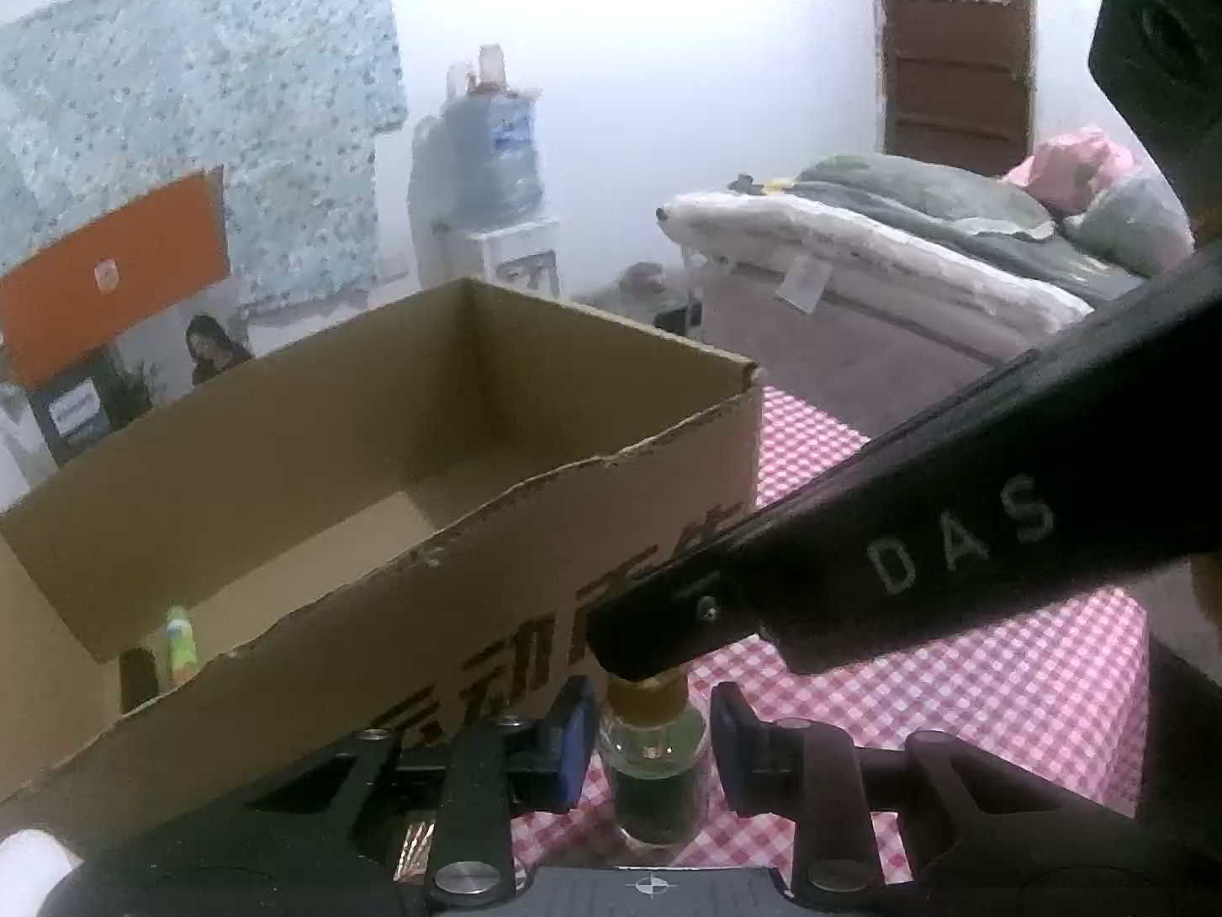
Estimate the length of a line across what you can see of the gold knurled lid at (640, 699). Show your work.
Actual span ≈ 1.8 cm
Edges: (607, 703), (688, 694)
Apparent span = √((688 - 607)² + (703 - 694)²) = 81 px
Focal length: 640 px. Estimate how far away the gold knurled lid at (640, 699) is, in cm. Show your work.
Distance from the camera = focal length × actual span / apparent span = 640 × 1.8 / 81 = 14.2 cm
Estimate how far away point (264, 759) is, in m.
0.130
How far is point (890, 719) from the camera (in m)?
0.216
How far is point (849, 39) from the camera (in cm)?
200.2
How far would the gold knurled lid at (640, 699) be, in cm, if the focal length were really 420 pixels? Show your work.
Distance from the camera = focal length × actual span / apparent span = 420 × 1.8 / 81 = 9.3 cm
